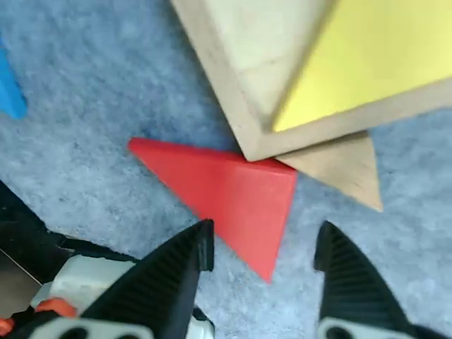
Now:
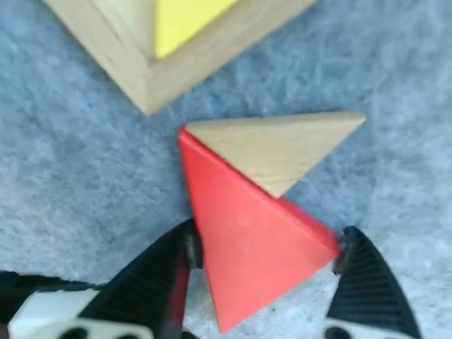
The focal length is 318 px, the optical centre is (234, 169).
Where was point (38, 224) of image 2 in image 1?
[112, 204]
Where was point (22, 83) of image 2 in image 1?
[152, 106]
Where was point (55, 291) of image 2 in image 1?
[97, 257]
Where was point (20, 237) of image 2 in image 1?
[88, 210]
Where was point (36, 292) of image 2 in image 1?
[80, 255]
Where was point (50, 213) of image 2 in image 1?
[127, 198]
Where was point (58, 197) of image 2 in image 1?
[140, 188]
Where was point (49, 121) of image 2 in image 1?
[160, 135]
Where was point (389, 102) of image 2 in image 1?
[407, 180]
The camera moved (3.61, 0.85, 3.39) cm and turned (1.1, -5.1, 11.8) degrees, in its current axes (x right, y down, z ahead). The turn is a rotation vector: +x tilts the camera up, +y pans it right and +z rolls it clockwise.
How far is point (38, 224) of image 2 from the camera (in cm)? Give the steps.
Match in image 1: (112, 204)
Lens distortion: small
Without the rotation = (112, 204) rotated by (-1.1, 5.1, -11.8) degrees = (153, 230)
Shift in x = 153 − 38 = 115 px
Pixels from centre = 153 − 234 = -81 px
Depth = (focal length × move right − pixels from centre × move ahead) ÷ shift = (318 × 3.61 − (-81) × 3.39) ÷ 115 = (1147.98 − (-274.59)) ÷ 115 = 1422.57 ÷ 115 = 12.4 cm
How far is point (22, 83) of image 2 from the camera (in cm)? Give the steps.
Match in image 1: (152, 106)
Lens distortion: small
Without the rotation = (152, 106) rotated by (-1.1, 5.1, -11.8) degrees = (171, 128)
Shift in x = 171 − 22 = 149 px
Pixels from centre = 171 − 234 = -63 px
Depth = (focal length × move right − pixels from centre × move ahead) ÷ shift = (318 × 3.61 − (-63) × 3.39) ÷ 149 = (1147.98 − (-213.57)) ÷ 149 = 1361.55 ÷ 149 = 9.1 cm
